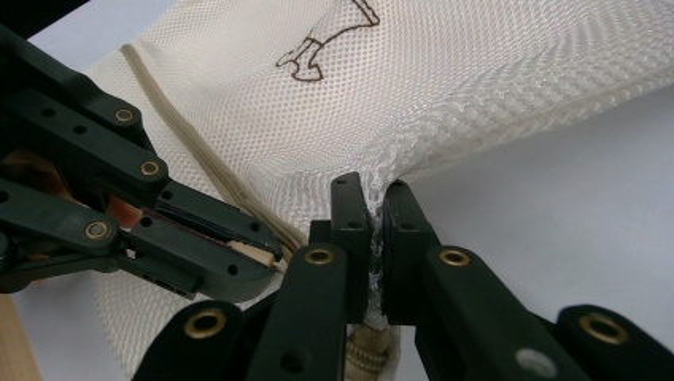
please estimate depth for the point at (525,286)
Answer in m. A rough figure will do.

roughly 0.14 metres

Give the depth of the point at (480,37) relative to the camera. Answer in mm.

roughly 198 millimetres

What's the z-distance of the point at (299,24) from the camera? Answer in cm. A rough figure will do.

roughly 26 centimetres

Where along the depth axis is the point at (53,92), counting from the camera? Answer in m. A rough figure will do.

roughly 0.12 metres

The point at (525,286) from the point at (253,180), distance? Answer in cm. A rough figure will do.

roughly 15 centimetres

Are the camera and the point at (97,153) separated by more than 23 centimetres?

no

